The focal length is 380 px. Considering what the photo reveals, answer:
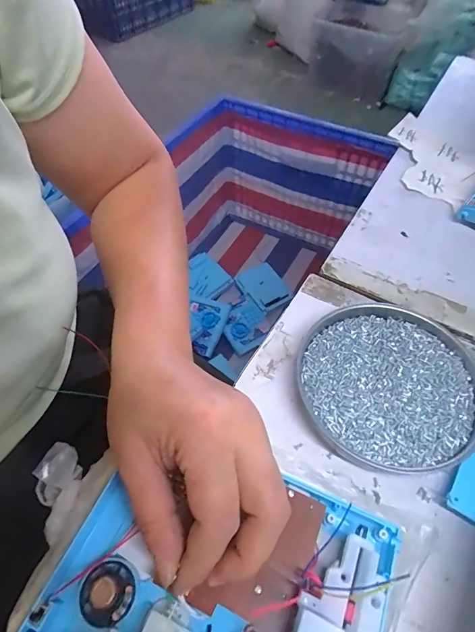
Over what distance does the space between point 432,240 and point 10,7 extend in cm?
38.5

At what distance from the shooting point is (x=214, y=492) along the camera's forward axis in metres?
0.168

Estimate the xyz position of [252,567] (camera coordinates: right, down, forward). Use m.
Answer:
(0.007, 0.116, 0.175)

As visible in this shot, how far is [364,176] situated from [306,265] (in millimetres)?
408

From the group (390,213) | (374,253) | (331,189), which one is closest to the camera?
(374,253)

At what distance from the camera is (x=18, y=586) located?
288mm

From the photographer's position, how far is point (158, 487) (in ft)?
0.618

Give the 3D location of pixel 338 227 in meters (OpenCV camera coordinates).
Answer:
(0.322, -0.284, 1.223)

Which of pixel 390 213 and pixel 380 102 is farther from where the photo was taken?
pixel 380 102

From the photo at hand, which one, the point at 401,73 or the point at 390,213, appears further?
the point at 401,73

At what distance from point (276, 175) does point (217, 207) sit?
0.762 ft

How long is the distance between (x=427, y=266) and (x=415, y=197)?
115mm

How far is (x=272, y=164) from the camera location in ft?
3.852

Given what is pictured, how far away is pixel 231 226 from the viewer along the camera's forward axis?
144.6 cm

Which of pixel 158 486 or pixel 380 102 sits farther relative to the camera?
pixel 380 102

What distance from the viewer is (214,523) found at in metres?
0.167

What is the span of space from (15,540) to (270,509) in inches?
9.51

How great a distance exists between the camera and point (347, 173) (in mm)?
1071

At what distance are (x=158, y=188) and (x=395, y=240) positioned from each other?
0.806ft

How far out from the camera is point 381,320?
33.1 centimetres

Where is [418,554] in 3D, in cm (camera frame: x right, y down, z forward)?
(10.0, 13.2, 21.2)

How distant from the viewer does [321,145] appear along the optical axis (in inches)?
41.20

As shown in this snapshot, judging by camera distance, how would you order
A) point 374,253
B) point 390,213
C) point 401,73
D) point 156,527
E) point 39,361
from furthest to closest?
point 401,73 → point 390,213 → point 374,253 → point 39,361 → point 156,527
